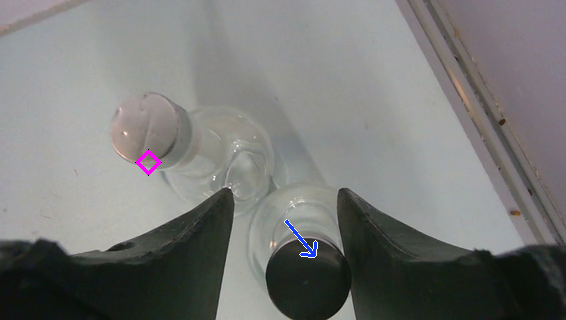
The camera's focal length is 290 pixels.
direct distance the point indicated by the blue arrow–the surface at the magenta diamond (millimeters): 80
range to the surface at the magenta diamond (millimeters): 124
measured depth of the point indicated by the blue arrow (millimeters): 110
